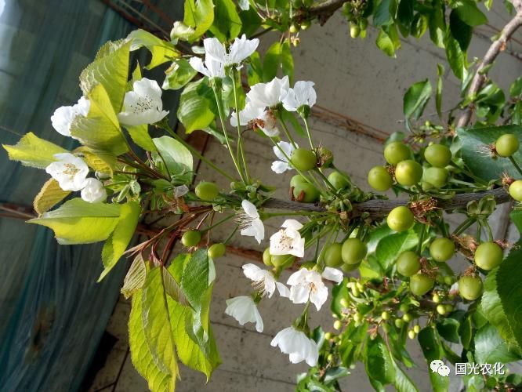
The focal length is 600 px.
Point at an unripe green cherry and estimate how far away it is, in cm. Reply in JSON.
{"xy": [488, 255], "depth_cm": 26.9}
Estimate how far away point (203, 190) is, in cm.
27.6
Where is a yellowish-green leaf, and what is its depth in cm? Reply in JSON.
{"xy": [81, 221], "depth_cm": 25.0}
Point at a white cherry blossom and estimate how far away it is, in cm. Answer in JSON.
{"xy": [311, 285], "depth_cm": 30.3}
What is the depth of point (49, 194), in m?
0.279
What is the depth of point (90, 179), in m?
0.257
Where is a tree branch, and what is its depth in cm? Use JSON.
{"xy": [389, 205], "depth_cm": 28.7}
